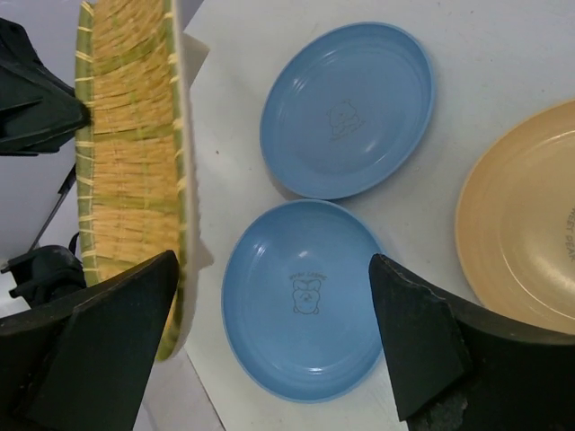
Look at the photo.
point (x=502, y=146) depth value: 28.4 cm
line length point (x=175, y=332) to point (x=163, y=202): 9.2 cm
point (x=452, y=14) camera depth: 34.8 cm
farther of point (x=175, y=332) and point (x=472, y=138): point (x=472, y=138)
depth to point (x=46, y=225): 73.8 cm
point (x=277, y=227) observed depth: 40.5 cm
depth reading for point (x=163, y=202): 20.9 cm
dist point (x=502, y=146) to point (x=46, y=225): 82.6 cm
